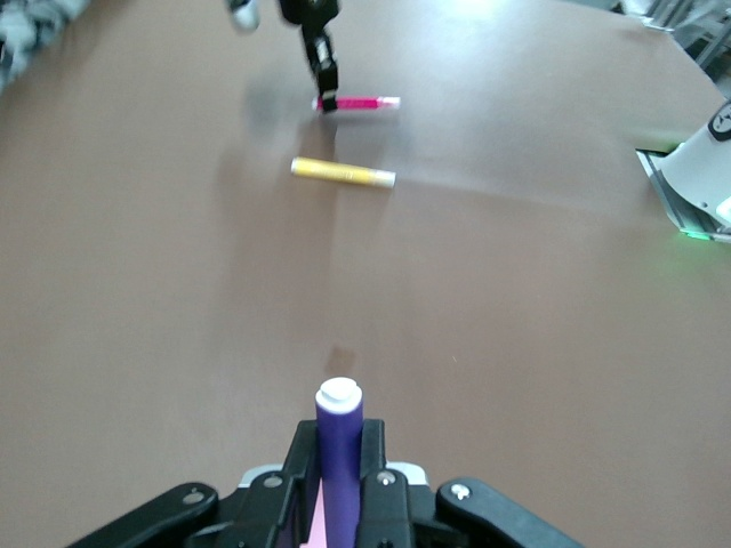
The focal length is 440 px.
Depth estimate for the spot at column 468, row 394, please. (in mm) Roughly 436 mm
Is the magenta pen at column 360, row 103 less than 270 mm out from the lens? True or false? False
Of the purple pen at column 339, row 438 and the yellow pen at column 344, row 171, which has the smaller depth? The purple pen
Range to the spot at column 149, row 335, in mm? Roughly 416 mm
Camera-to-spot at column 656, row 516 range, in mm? Roughly 395 mm
